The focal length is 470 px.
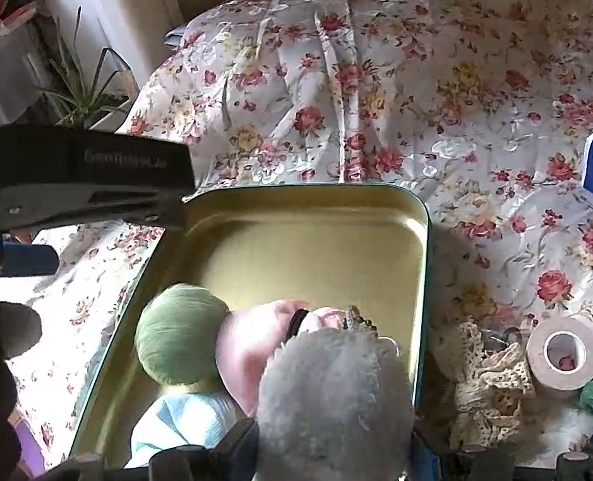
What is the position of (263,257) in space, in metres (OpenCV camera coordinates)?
(-0.025, 0.013, 0.359)

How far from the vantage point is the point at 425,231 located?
0.319 meters

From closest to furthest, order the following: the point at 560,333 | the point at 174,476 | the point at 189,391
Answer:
the point at 174,476
the point at 560,333
the point at 189,391

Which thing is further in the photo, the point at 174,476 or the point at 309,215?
the point at 309,215

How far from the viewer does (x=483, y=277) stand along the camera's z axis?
0.307m

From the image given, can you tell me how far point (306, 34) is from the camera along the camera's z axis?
1.336ft

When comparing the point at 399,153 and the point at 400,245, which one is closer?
the point at 400,245

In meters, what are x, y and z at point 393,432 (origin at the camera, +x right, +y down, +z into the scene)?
(0.025, 0.050, 0.113)

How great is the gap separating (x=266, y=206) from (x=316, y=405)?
27.6cm

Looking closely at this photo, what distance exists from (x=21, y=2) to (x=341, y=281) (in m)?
0.931

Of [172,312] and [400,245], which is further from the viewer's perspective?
[400,245]

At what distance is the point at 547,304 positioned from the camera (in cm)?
28.2

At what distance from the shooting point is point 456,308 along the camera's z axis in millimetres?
299

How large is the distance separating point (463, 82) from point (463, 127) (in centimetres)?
4.5

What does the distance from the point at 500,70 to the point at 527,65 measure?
0.135 feet

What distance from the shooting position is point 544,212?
31.7cm

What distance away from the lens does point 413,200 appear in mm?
320

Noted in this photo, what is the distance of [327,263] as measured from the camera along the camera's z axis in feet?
1.113

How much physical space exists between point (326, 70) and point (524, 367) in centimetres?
28.7

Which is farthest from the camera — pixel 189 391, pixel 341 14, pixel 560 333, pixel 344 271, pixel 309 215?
pixel 341 14

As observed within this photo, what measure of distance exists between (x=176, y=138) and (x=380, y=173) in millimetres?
198

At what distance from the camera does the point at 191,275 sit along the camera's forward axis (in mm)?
367

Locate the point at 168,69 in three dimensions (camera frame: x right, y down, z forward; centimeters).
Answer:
(-13.3, -18.0, 45.4)
